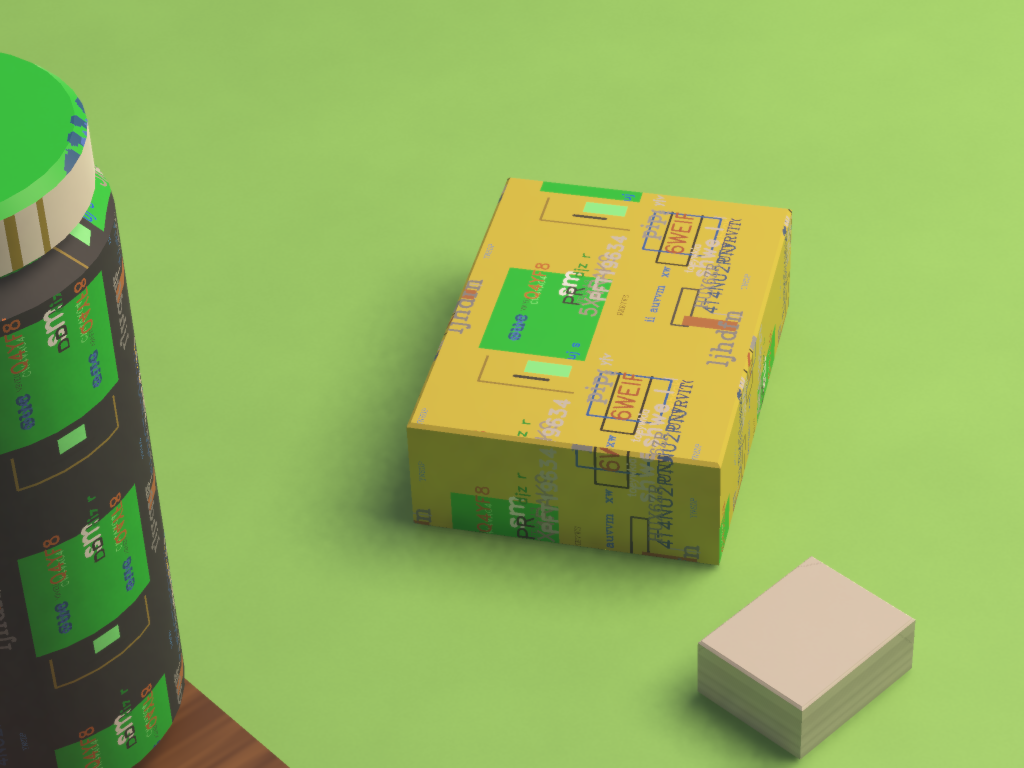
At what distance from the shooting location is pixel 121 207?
0.73 m

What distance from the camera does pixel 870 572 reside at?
0.62 m

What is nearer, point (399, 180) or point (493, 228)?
point (493, 228)

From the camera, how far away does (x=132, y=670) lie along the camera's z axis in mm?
560

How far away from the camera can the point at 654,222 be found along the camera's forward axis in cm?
66.8

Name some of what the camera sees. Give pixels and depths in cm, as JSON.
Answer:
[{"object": "block", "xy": [805, 656], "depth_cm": 57.9}]

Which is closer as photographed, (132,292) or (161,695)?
(161,695)

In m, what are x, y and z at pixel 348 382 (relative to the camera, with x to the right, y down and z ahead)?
(-0.038, 0.000, 0.674)

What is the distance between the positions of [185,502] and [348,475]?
0.120 feet

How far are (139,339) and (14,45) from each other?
5.41 inches

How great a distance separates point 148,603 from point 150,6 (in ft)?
0.94

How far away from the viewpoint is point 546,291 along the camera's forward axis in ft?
2.13

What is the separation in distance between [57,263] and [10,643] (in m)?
0.08

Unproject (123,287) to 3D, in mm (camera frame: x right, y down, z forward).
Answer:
(-70, -17, 523)

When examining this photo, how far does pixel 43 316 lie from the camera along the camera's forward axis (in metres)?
0.50

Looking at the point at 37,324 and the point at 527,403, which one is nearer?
the point at 37,324

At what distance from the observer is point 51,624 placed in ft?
1.77

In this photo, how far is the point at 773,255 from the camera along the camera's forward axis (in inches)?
25.88
